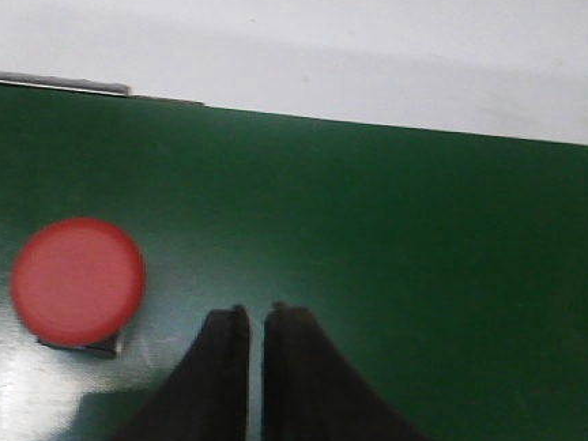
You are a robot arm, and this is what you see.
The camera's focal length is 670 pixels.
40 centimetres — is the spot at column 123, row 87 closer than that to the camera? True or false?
True
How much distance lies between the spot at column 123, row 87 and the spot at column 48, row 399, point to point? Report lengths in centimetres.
13.0 centimetres
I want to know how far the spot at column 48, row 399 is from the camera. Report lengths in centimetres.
Looks like 25.1 centimetres.
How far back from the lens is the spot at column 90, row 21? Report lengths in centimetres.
36.0 centimetres, roughly.
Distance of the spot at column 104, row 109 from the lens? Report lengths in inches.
Estimated at 11.1 inches.
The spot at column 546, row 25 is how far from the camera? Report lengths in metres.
Roughly 0.427 metres from the viewpoint.
